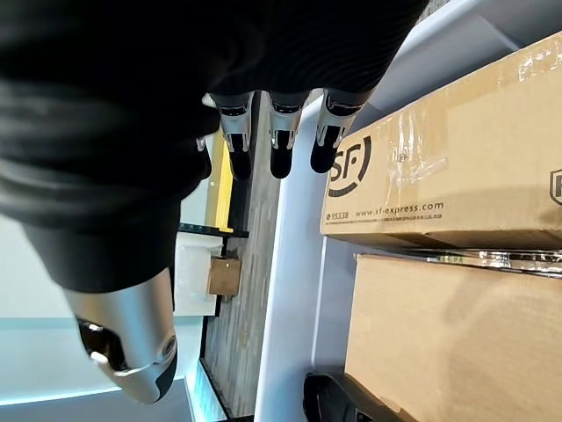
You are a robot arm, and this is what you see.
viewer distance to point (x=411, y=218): 27.8 centimeters
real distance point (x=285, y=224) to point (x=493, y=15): 29.7 centimeters
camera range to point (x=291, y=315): 41.1 centimeters
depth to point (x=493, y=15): 22.4 centimeters
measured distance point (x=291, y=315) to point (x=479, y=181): 28.5 centimeters
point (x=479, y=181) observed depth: 23.0 centimeters
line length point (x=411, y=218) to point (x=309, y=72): 24.1 centimeters
